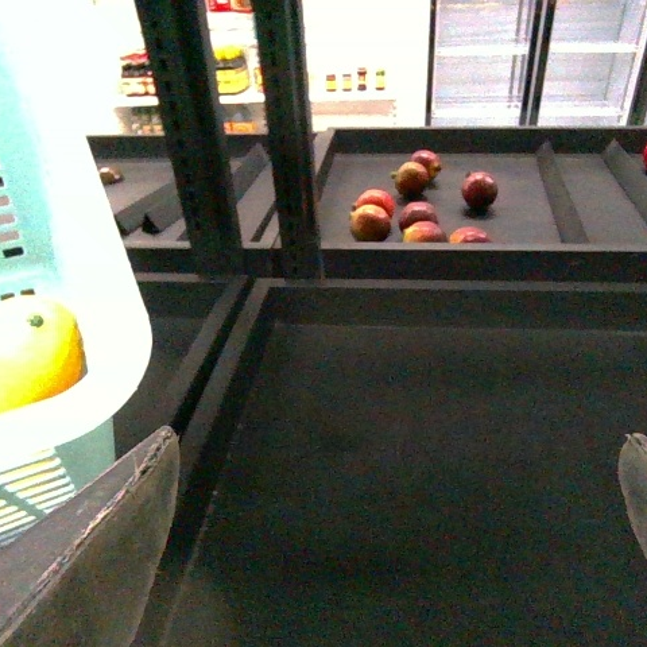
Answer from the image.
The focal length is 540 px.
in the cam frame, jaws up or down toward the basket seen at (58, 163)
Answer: up
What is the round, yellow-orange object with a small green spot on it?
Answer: It appears to be a citrus fruit, such as an orange.
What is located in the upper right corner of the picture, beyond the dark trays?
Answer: It is a set of upright glass-fronted display cabinets, which resemble refrigerators.
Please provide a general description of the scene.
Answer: The photo shows what appears to be a shop, with a large empty black tray in the foreground and several reddish round fruits in a tray behind it. A pale green plastic basket holding a yellow-orange fruit is on the left, and the tips of a gripper are visible at the lower edges. Shelves of packaged goods and glass-fronted cabinets stand in the background.
